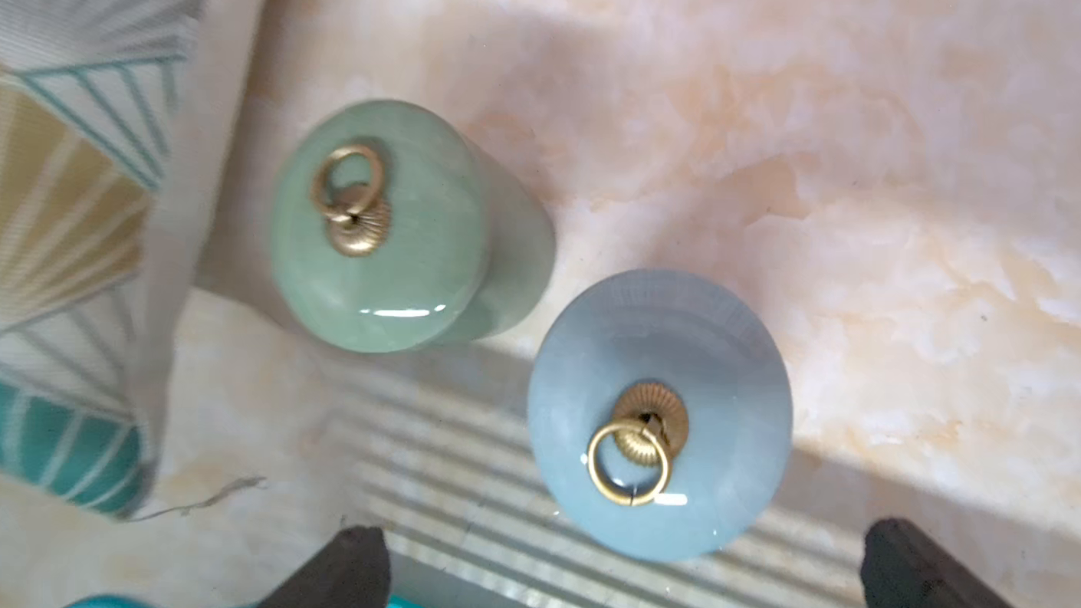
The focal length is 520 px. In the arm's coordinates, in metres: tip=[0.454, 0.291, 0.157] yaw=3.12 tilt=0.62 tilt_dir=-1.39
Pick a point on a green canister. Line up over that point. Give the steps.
Green canister: pixel (412, 235)
Spot straight below the gripper: (645, 494)
Gap right in the picture ≈ -0.075 m
Gap up in the picture ≈ 0.069 m
Picture right, in the arm's axes = (cos(yaw), sin(yaw)) = (cos(3.12), sin(3.12)) = (-1.000, 0.022)
Picture up, in the arm's axes = (-sin(yaw), cos(yaw)) = (-0.022, -1.000)
Move = gap right · picture right + gap up · picture up = -0.075 · (-1.000, 0.022) + 0.069 · (-0.022, -1.000) = (0.073, -0.071) m
Target = tip + move = (0.454, 0.291) + (0.073, -0.071) = (0.527, 0.220) m
Length of the move = √(0.073² + (-0.071)²) = 0.102 m
Lined up to begin with (within 0.02 m)? 0.102 ≥ 0.02, so no
